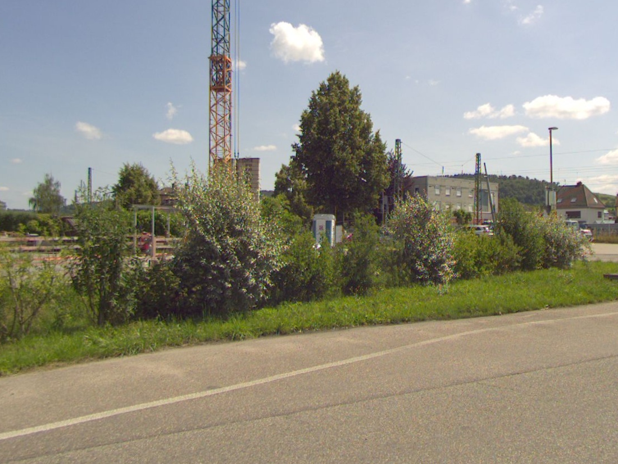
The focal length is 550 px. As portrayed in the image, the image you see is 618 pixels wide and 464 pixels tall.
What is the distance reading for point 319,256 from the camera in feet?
41.8

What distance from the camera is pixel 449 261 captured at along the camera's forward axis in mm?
16377

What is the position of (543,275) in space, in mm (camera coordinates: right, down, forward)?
(6930, 1223, 16091)

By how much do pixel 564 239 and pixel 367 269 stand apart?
11.5 meters

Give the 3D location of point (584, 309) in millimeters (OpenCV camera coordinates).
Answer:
(5410, 1467, 10702)

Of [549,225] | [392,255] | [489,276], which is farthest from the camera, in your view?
[549,225]

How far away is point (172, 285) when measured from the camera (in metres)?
9.84

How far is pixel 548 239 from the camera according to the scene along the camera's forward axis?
21959 millimetres

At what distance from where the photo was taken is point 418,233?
51.9ft

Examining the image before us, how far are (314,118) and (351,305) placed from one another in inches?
980

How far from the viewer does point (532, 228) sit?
1991cm

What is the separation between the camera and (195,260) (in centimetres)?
1045

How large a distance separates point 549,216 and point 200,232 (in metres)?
16.9

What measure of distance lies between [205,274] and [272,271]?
2.26m

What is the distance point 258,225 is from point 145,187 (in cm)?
4659

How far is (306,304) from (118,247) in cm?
385

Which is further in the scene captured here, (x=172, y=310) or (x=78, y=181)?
(x=172, y=310)

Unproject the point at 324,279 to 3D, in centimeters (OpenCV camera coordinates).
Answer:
(37, 106, 1291)

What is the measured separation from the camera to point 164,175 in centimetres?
983

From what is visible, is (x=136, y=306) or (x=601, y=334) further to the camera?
(x=136, y=306)

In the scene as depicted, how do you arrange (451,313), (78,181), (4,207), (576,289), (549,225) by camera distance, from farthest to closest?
(4,207) > (549,225) > (576,289) > (451,313) > (78,181)

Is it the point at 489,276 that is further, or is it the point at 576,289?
the point at 489,276

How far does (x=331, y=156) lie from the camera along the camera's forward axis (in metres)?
35.0
